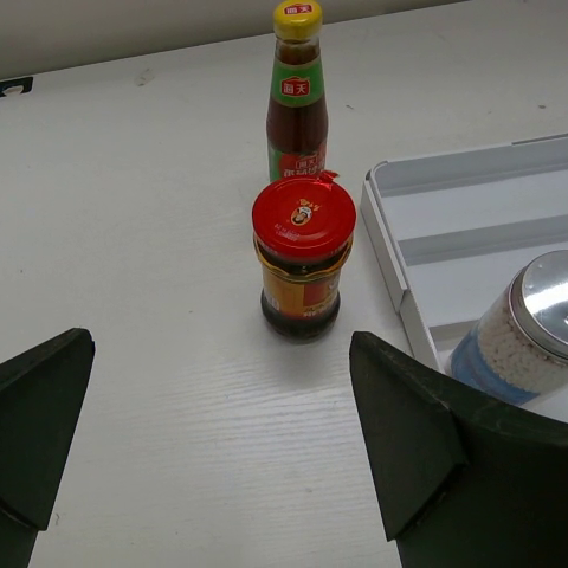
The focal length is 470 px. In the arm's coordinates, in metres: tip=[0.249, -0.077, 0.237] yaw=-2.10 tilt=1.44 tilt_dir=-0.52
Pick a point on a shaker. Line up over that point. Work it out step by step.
Shaker: pixel (552, 331)
Where the gripper would land: (251, 474)
Error right in the image ≈ 0.149 m
Error up in the image ≈ 0.032 m
Image right, in the arm's axes = (cos(yaw), sin(yaw)) = (cos(-2.10), sin(-2.10)) = (-0.505, -0.863)
Image up, in the arm's axes = (-sin(yaw), cos(yaw)) = (0.863, -0.505)
Move = error right · image right + error up · image up = 0.149 · (-0.505, -0.863) + 0.032 · (0.863, -0.505) = (-0.048, -0.145) m
Target = tip + move = (0.249, -0.077) + (-0.048, -0.145) = (0.201, -0.222) m
Length of the move = √((-0.048)² + (-0.145)²) = 0.153 m
Lined up to begin with (within 0.02 m)? 0.153 ≥ 0.02, so no
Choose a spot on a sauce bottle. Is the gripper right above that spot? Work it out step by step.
Sauce bottle: pixel (296, 95)
Where the gripper would land: (251, 474)
Error right in the image ≈ 0.045 m
Error up in the image ≈ 0.243 m
Image right, in the arm's axes = (cos(yaw), sin(yaw)) = (cos(-2.10), sin(-2.10)) = (-0.505, -0.863)
Image up, in the arm's axes = (-sin(yaw), cos(yaw)) = (0.863, -0.505)
Move = error right · image right + error up · image up = 0.045 · (-0.505, -0.863) + 0.243 · (0.863, -0.505) = (0.187, -0.162) m
Target = tip + move = (0.249, -0.077) + (0.187, -0.162) = (0.436, -0.239) m
Length of the move = √(0.187² + (-0.162)²) = 0.247 m
Lined up (within 0.02 m)? 0.247 ≥ 0.02, so no
